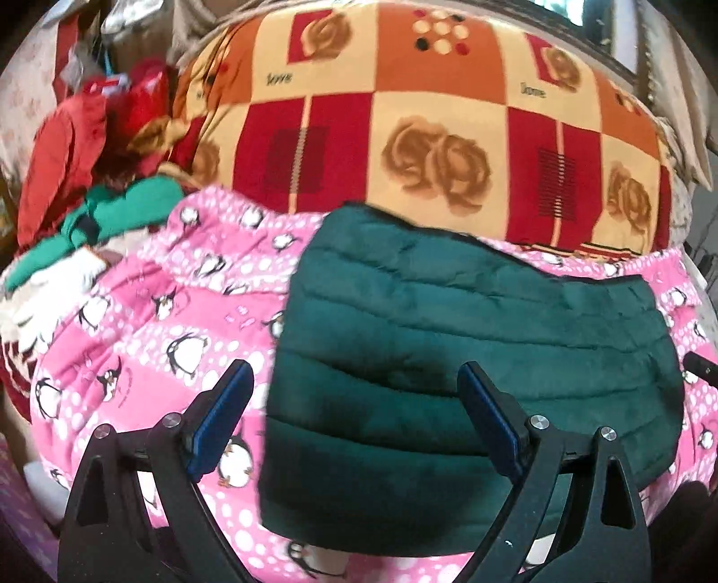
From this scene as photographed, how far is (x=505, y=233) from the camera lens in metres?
0.451

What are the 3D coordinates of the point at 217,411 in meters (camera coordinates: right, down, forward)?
(-0.046, 0.039, 0.079)

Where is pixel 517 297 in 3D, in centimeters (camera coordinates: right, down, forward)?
(13.1, 0.3, 19.7)

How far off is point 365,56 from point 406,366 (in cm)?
55.2

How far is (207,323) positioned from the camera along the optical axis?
0.933 ft

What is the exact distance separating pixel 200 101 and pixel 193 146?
0.381 ft

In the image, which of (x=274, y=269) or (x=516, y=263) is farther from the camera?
(x=274, y=269)

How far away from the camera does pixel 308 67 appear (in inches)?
16.22

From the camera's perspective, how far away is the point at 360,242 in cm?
20.9

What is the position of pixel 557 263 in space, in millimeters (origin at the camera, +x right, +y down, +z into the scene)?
(382, -58, 422)

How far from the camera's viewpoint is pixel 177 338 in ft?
0.856

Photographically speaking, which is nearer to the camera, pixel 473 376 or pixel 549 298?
pixel 473 376

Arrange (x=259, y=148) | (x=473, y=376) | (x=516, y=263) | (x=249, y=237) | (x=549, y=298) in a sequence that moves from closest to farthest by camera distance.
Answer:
(x=473, y=376)
(x=549, y=298)
(x=516, y=263)
(x=249, y=237)
(x=259, y=148)

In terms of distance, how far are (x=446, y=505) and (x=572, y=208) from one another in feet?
1.906

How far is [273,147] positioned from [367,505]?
1.830ft

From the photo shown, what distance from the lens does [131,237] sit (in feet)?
1.054

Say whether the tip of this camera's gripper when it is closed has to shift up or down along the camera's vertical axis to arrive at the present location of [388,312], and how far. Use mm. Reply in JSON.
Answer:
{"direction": "up", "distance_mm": 22}

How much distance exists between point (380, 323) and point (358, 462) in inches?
3.53

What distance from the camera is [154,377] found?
22.2cm

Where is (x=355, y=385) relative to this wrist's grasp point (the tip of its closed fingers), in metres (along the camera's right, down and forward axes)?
(0.000, 0.018, 0.024)

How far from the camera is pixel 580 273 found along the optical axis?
0.408 meters

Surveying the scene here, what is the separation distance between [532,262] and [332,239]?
0.392m

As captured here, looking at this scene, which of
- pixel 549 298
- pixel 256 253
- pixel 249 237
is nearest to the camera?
pixel 549 298

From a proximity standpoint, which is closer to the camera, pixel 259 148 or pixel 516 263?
pixel 516 263

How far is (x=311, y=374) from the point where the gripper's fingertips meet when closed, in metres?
0.037

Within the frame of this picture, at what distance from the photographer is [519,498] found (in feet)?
0.141

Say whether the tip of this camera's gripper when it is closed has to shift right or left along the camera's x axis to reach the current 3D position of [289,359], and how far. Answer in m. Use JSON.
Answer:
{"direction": "left", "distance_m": 0.039}
